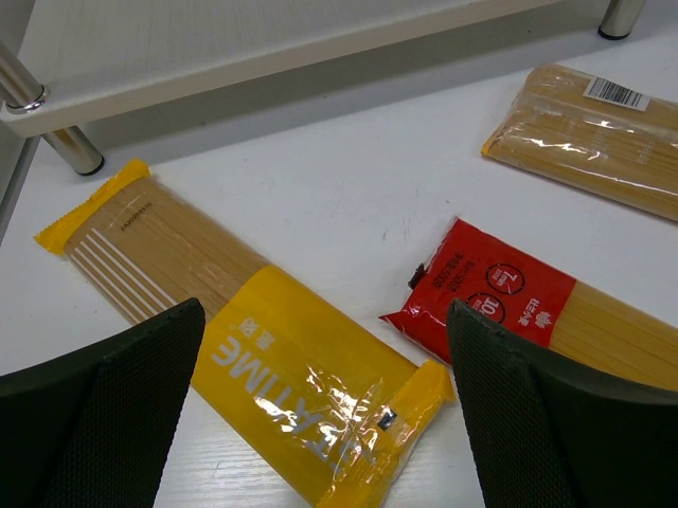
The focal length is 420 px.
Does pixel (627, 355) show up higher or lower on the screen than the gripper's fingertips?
Lower
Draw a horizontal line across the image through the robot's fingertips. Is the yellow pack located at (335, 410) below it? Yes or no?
Yes
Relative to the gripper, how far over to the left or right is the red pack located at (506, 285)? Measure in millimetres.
right: 96
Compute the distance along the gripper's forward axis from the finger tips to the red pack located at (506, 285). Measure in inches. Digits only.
1.9
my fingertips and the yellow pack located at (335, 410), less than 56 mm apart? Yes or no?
No
